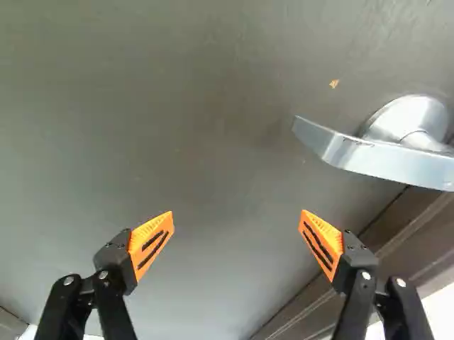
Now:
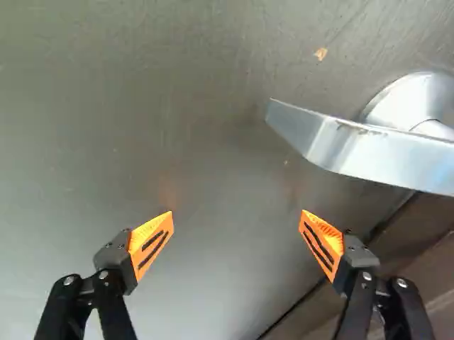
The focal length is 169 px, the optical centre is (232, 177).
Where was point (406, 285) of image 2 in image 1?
on the gripper
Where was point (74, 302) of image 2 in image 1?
on the gripper
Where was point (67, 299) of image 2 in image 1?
on the gripper
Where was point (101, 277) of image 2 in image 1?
on the gripper
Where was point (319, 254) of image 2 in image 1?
on the gripper
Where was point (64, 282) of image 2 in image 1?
on the gripper
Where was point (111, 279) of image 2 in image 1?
on the gripper
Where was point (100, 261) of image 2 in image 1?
on the gripper
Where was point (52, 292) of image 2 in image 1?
on the gripper
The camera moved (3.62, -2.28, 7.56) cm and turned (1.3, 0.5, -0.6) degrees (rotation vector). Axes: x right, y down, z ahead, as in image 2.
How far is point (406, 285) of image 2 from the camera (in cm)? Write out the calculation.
Match in image 1: it moves with the camera, so can't triangulate
Estimated depth ≈ 9.7 cm
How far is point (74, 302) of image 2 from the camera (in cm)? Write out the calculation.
Match in image 1: it moves with the camera, so can't triangulate
Estimated depth ≈ 9.5 cm
